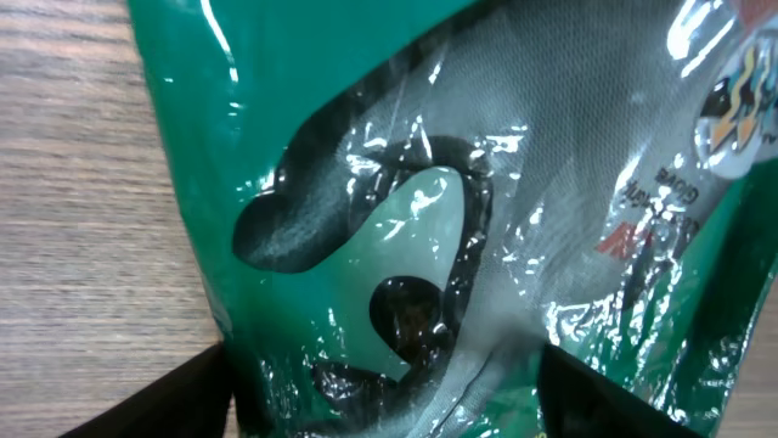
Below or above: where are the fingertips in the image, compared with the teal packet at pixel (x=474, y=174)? The fingertips appear below the teal packet at pixel (x=474, y=174) in the image.
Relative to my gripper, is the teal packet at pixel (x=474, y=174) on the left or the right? From what I can see, right.
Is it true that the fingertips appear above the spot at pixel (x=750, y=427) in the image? Yes.
